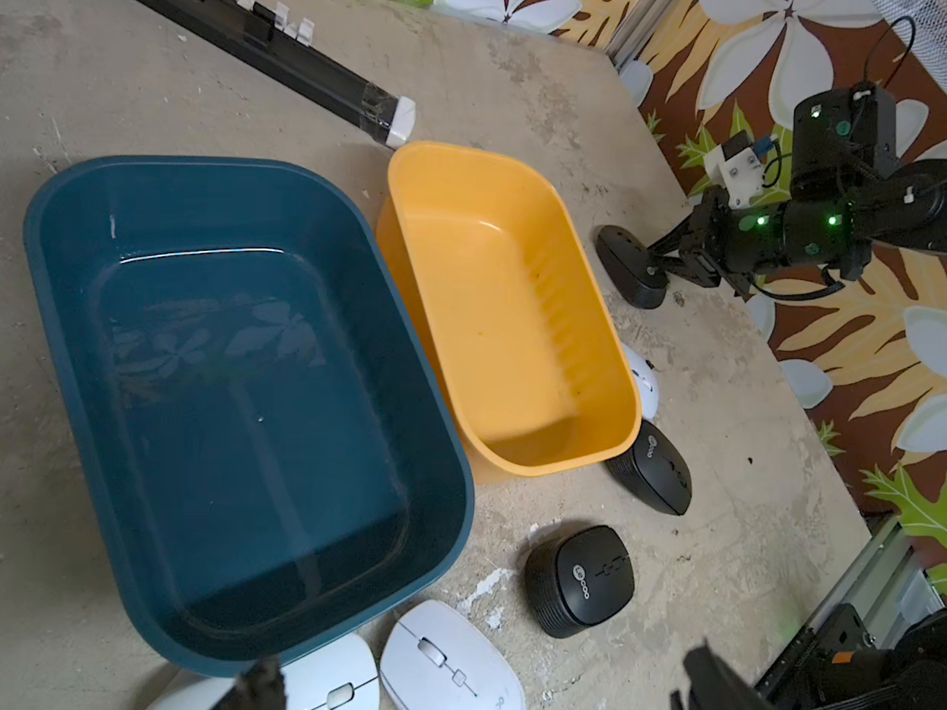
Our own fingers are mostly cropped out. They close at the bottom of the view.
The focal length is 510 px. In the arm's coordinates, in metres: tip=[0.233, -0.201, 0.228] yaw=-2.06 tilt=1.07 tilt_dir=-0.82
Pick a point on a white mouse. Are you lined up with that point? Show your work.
White mouse: pixel (453, 691)
Going straight down, the gripper lands at: (281, 695)
Offset right in the image ≈ 0.083 m
Offset up in the image ≈ 0.001 m
Image right, in the arm's axes = (cos(yaw), sin(yaw)) = (cos(-2.06), sin(-2.06)) = (-0.470, -0.883)
Image up, in the arm's axes = (-sin(yaw), cos(yaw)) = (0.883, -0.470)
Move = offset right × image right + offset up × image up = 0.083 × (-0.470, -0.883) + 0.001 × (0.883, -0.470) = (-0.038, -0.074) m
New position = tip + move = (0.233, -0.201) + (-0.038, -0.074) = (0.195, -0.275) m
Distance to move = √((-0.038)² + (-0.074)²) = 0.083 m
Lined up (within 0.02 m)? 0.083 ≥ 0.02, so no
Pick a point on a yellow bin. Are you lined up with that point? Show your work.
Yellow bin: pixel (505, 303)
Going straight down, the gripper lands at: (281, 695)
Offset right in the image ≈ 0.129 m
Offset up in the image ≈ 0.276 m
Image right, in the arm's axes = (cos(yaw), sin(yaw)) = (cos(-2.06), sin(-2.06)) = (-0.470, -0.883)
Image up, in the arm's axes = (-sin(yaw), cos(yaw)) = (0.883, -0.470)
Move = offset right × image right + offset up × image up = 0.129 × (-0.470, -0.883) + 0.276 × (0.883, -0.470) = (0.183, -0.244) m
New position = tip + move = (0.233, -0.201) + (0.183, -0.244) = (0.416, -0.445) m
Distance to move = √(0.183² + (-0.244)²) = 0.305 m
Lined up (within 0.02 m)? 0.305 ≥ 0.02, so no
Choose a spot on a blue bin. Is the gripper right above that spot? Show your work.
Blue bin: pixel (244, 422)
Going straight down, the gripper lands at: (281, 695)
Offset right in the image ≈ -0.047 m
Offset up in the image ≈ 0.130 m
Image right, in the arm's axes = (cos(yaw), sin(yaw)) = (cos(-2.06), sin(-2.06)) = (-0.470, -0.883)
Image up, in the arm's axes = (-sin(yaw), cos(yaw)) = (0.883, -0.470)
Move = offset right × image right + offset up × image up = -0.047 × (-0.470, -0.883) + 0.130 × (0.883, -0.470) = (0.137, -0.020) m
New position = tip + move = (0.233, -0.201) + (0.137, -0.020) = (0.370, -0.221) m
Distance to move = √(0.137² + (-0.020)²) = 0.138 m
Lined up (within 0.02 m)? 0.138 ≥ 0.02, so no
